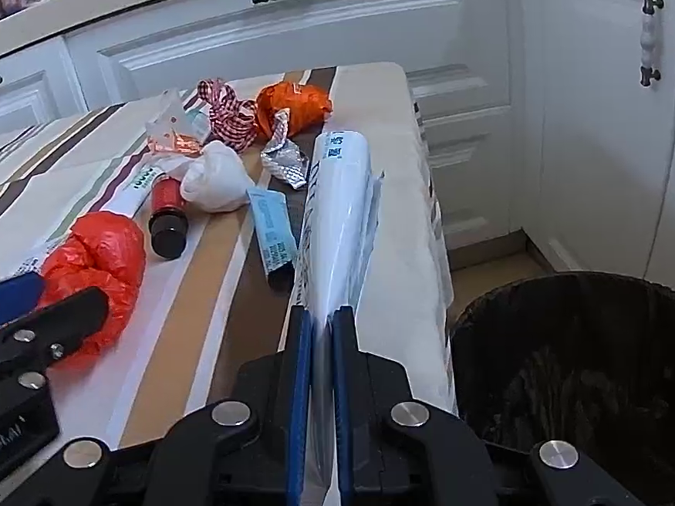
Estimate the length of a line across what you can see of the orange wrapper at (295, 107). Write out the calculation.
Physical size ≈ 5.9 cm
Opposite edges: (256, 113), (331, 102)
Size in the image = sqrt((331 - 256)^2 + (113 - 102)^2) = 76 px
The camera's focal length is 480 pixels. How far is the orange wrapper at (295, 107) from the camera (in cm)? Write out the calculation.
Distance from the camera = focal length * physical size / size in the image = 480 * 5.9 / 76 = 37.3 cm
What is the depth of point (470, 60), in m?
0.82
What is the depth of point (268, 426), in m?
0.08
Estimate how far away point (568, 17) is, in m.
0.65
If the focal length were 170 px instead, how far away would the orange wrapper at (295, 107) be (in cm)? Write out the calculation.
Distance from the camera = focal length * physical size / size in the image = 170 * 5.9 / 76 = 13.2 cm
